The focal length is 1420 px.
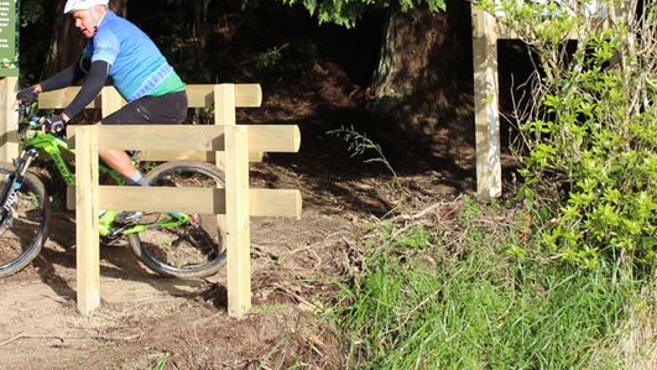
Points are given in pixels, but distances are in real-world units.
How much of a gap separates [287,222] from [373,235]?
5.98 ft

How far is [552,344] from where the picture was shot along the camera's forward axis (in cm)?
814

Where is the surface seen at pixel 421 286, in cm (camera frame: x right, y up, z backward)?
(55, -60, -847)

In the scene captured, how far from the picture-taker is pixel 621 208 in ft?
28.5

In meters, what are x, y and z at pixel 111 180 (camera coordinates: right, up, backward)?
(-1.44, 0.03, -9.42)

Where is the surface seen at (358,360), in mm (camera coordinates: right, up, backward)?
(169, -1006, -8169)

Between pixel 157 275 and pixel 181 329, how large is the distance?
1519mm

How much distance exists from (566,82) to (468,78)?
656 cm

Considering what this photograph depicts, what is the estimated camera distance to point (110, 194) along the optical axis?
28.8 ft

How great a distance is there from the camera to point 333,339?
27.3 ft

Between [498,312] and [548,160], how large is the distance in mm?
1152

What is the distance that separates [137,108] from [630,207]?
3.25 metres

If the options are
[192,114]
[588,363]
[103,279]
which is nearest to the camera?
[588,363]

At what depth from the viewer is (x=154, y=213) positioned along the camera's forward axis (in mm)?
9399

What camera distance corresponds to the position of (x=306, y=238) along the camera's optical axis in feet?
33.9

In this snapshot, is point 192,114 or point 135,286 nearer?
point 135,286

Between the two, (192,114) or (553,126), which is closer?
(553,126)

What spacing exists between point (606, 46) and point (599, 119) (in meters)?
0.56

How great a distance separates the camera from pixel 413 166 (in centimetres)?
1299

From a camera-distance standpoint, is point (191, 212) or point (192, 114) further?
point (192, 114)

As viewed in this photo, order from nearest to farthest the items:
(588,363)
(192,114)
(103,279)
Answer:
(588,363) < (103,279) < (192,114)

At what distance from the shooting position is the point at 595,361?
320 inches

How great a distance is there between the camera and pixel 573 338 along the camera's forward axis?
8.19m
